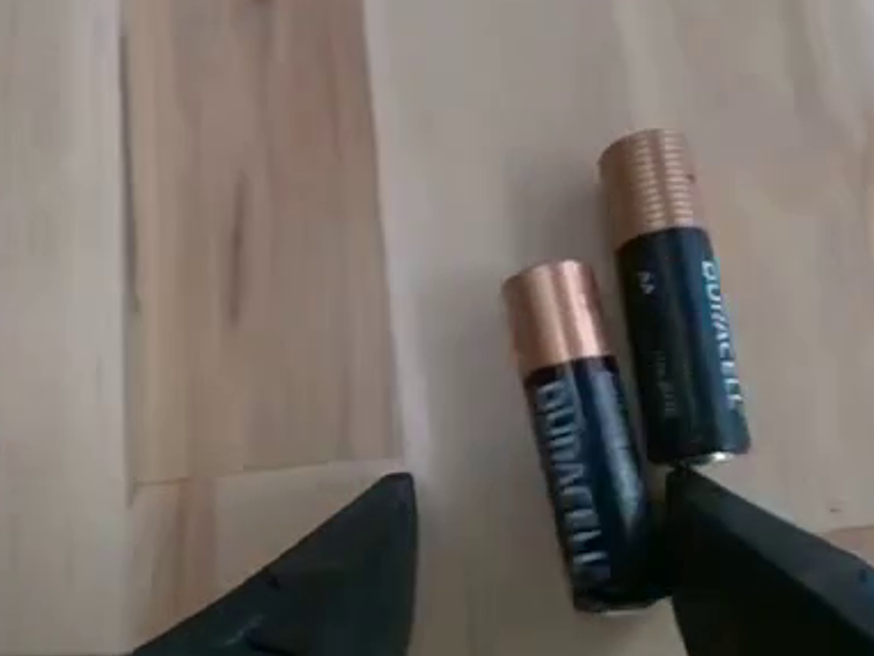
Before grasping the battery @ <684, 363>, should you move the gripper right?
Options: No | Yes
Yes
